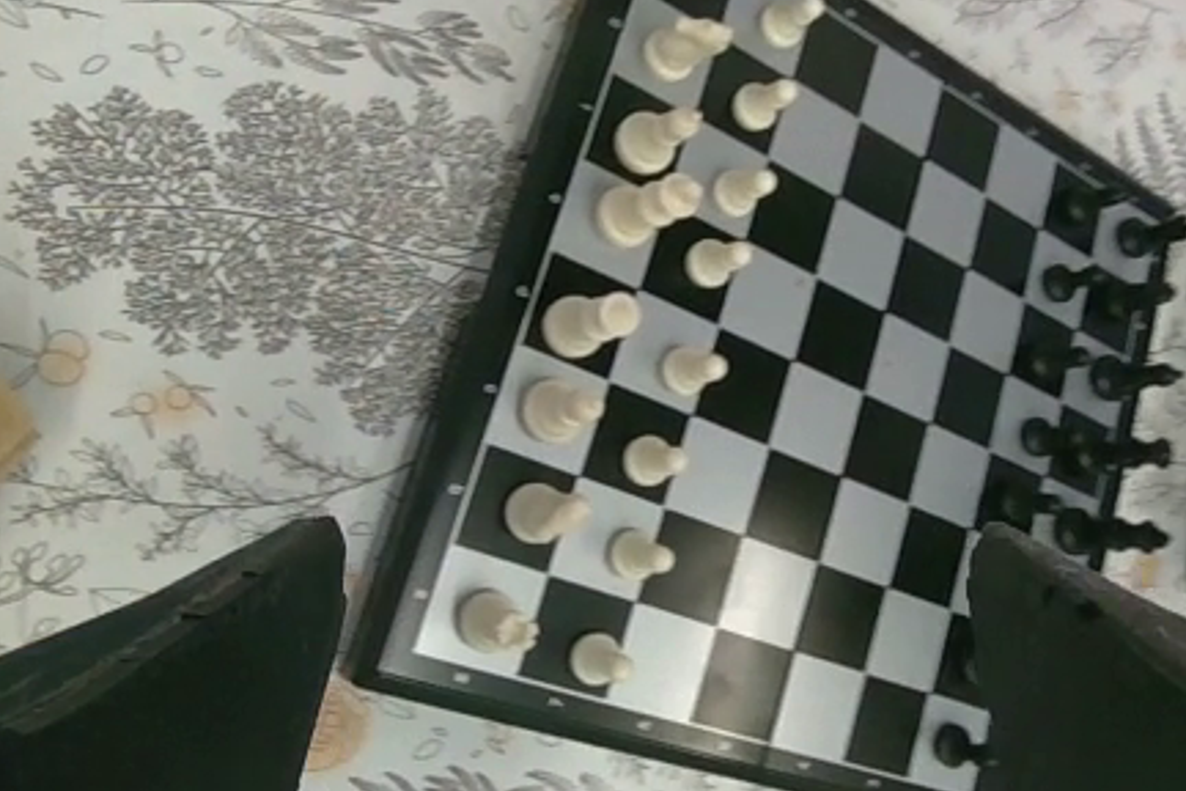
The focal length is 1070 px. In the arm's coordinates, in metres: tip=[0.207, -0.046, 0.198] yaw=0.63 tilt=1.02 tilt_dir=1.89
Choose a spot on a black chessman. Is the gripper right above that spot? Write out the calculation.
Black chessman: at (1137, 237)
Where the gripper would land: (361, 512)
Gap right in the picture ~ 0.309 m
Gap up in the picture ~ 0.117 m
Picture right, in the arm's axes = (cos(yaw), sin(yaw)) = (cos(0.63), sin(0.63)) = (0.808, 0.589)
Picture up, in the arm's axes = (-sin(yaw), cos(yaw)) = (-0.589, 0.808)
Move = gap right * picture right + gap up * picture up = 0.309 * (0.808, 0.589) + 0.117 * (-0.589, 0.808) = (0.181, 0.277) m
New position = tip + move = (0.207, -0.046) + (0.181, 0.277) = (0.388, 0.231) m
Distance to move = sqrt(0.181**2 + 0.277**2) = 0.331 m
Lined up (within 0.02 m)? 0.331 >= 0.02, so no
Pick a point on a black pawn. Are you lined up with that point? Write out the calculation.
Black pawn: at (954, 751)
Where the gripper would land: (361, 512)
Gap right in the picture ~ 0.213 m
Gap up in the picture ~ -0.086 m
Picture right, in the arm's axes = (cos(yaw), sin(yaw)) = (cos(0.63), sin(0.63)) = (0.808, 0.589)
Picture up, in the arm's axes = (-sin(yaw), cos(yaw)) = (-0.589, 0.808)
Move = gap right * picture right + gap up * picture up = 0.213 * (0.808, 0.589) + (-0.086) * (-0.589, 0.808) = (0.223, 0.056) m
New position = tip + move = (0.207, -0.046) + (0.223, 0.056) = (0.430, 0.010) m
Distance to move = sqrt(0.223**2 + 0.056**2) = 0.230 m
Lined up (within 0.02 m)? 0.230 >= 0.02, so no
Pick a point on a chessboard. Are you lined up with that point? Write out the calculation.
Chessboard: at (923, 314)
Where the gripper would land: (361, 512)
Gap right in the picture ~ 0.199 m
Gap up in the picture ~ 0.075 m
Picture right, in the arm's axes = (cos(yaw), sin(yaw)) = (cos(0.63), sin(0.63)) = (0.808, 0.589)
Picture up, in the arm's axes = (-sin(yaw), cos(yaw)) = (-0.589, 0.808)
Move = gap right * picture right + gap up * picture up = 0.199 * (0.808, 0.589) + 0.075 * (-0.589, 0.808) = (0.117, 0.178) m
New position = tip + move = (0.207, -0.046) + (0.117, 0.178) = (0.324, 0.132) m
Distance to move = sqrt(0.117**2 + 0.178**2) = 0.213 m
Lined up (within 0.02 m)? 0.213 >= 0.02, so no
